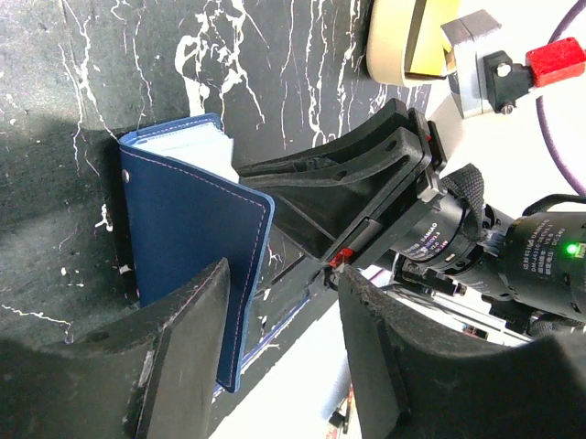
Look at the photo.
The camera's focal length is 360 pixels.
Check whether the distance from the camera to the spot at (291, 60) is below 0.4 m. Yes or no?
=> Yes
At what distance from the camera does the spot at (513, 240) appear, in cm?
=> About 20.4 cm
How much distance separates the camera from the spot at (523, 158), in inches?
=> About 24.3 in
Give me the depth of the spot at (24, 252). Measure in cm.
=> About 15.5 cm
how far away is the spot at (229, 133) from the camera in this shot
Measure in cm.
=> About 23.9 cm
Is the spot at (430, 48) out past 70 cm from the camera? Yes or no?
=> No
